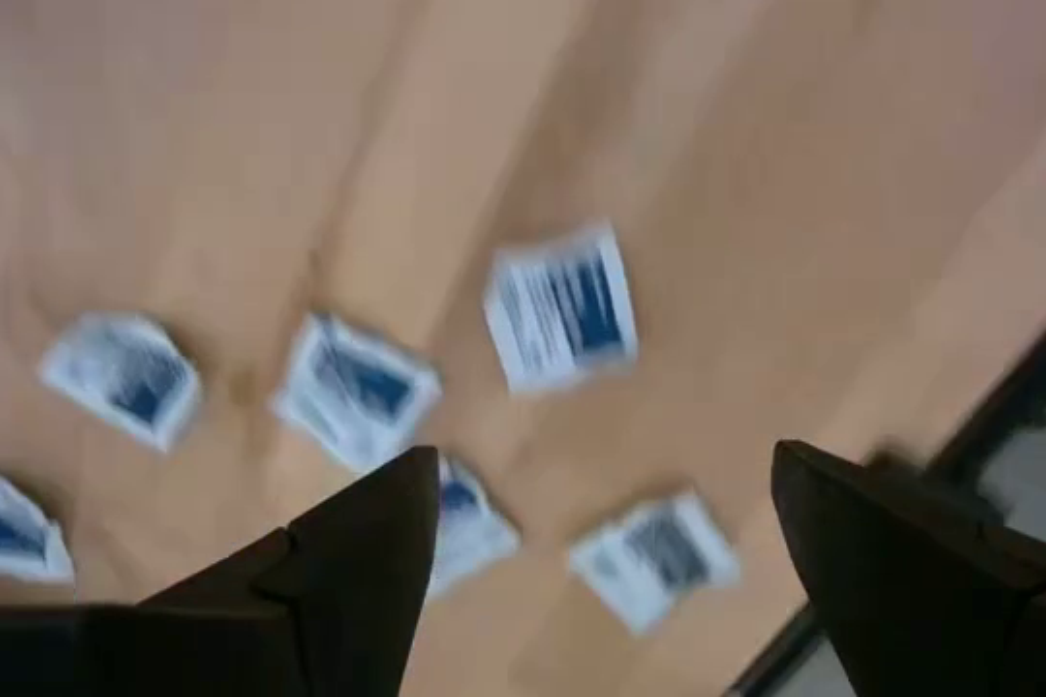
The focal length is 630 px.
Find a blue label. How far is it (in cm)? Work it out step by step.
Pixel: (372, 386)
Edge pixels: (318, 363), (403, 402)
Apparent size = √((403 − 318)² + (402 − 363)²) = 94 px
True size ≈ 3.2 cm
Depth = focal length × true size ÷ apparent size = 630 × 3.2 ÷ 94 = 21.4 cm
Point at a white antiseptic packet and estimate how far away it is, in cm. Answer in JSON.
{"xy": [6, 541], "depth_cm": 25.4}
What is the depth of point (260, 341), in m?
0.221
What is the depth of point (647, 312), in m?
0.210
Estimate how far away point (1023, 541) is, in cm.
6.8
